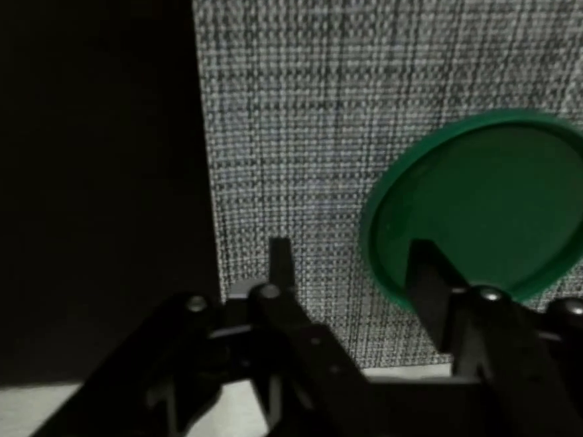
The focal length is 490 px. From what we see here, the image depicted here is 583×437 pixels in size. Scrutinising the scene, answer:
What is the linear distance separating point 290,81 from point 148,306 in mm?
108

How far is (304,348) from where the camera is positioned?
0.096m

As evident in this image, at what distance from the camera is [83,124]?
14.9cm

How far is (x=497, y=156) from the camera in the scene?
16.9 cm

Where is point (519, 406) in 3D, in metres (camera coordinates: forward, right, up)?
(0.080, 0.036, -0.030)

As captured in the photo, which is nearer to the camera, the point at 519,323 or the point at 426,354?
the point at 519,323

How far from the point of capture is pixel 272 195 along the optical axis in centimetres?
17.2

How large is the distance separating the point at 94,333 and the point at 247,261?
0.247 ft

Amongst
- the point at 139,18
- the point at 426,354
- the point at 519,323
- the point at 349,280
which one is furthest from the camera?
the point at 426,354

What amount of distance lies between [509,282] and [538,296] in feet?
0.060

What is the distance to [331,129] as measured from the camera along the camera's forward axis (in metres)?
0.160

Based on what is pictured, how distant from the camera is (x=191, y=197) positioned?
16.9cm

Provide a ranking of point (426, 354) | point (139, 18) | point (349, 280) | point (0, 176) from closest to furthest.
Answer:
point (139, 18) < point (0, 176) < point (349, 280) < point (426, 354)

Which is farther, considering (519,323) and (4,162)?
(4,162)

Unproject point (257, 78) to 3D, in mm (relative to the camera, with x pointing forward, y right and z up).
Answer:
(147, -10, 43)

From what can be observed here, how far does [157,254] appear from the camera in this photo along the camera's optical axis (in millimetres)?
182

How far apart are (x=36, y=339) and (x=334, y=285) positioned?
0.128m

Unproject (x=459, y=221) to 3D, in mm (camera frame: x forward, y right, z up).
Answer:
(184, 62, -1)

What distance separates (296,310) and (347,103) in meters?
0.070

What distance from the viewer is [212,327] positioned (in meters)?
0.118

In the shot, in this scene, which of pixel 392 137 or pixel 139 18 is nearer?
pixel 139 18

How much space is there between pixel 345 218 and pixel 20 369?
15.9 centimetres

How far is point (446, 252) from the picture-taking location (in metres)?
0.192
